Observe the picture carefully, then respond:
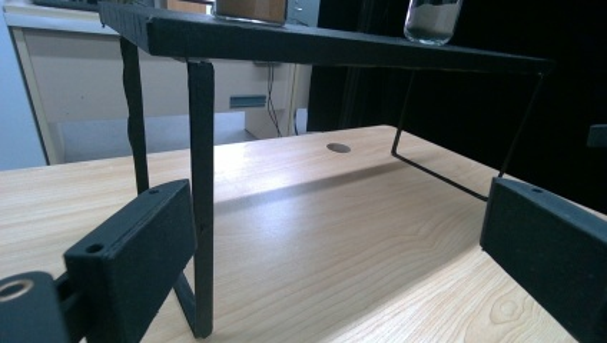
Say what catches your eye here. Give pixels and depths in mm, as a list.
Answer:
- jar bases (431, 22): 355 mm
- shelf leg (201, 193): 173 mm

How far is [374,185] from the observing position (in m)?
0.51

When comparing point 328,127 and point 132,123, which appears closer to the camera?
point 132,123

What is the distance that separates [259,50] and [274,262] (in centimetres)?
22.2

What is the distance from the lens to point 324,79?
180.4 centimetres

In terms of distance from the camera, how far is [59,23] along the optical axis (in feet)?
3.87

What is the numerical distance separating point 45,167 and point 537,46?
1.36 metres

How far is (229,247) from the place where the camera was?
0.33 meters

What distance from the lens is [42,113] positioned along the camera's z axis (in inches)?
50.80

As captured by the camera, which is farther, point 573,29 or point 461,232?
point 573,29

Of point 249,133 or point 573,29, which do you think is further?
point 249,133

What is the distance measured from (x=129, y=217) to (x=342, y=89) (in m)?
1.81

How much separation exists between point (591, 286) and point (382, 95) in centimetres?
177.2

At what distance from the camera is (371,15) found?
60.08 inches

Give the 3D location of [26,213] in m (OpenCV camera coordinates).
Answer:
(-0.301, 0.047, 0.336)

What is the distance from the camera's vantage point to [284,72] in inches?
72.50

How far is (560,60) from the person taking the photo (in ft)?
3.24

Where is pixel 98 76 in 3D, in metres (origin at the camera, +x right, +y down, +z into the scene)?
(-0.894, -0.415, 1.349)
